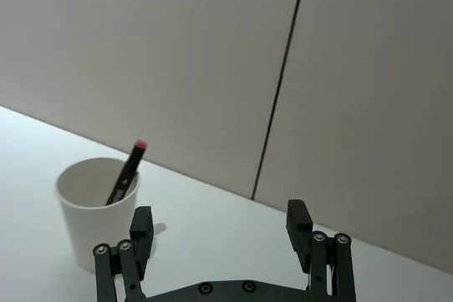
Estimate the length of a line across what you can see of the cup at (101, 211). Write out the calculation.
Real size ≈ 7.6 cm
Edge pixels: (65, 223), (137, 201)
Size in pixels = √((137 - 65)² + (223 - 201)²) = 75 px
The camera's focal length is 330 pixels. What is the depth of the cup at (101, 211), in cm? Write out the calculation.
Distance from the camera = focal length × real size / size in pixels = 330 × 7.6 / 75 = 33.4 cm
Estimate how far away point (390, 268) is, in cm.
43.7
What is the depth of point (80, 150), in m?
0.581
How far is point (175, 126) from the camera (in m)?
0.527
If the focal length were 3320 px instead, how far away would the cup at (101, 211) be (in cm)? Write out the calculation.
Distance from the camera = focal length × real size / size in pixels = 3320 × 7.6 / 75 = 336.4 cm
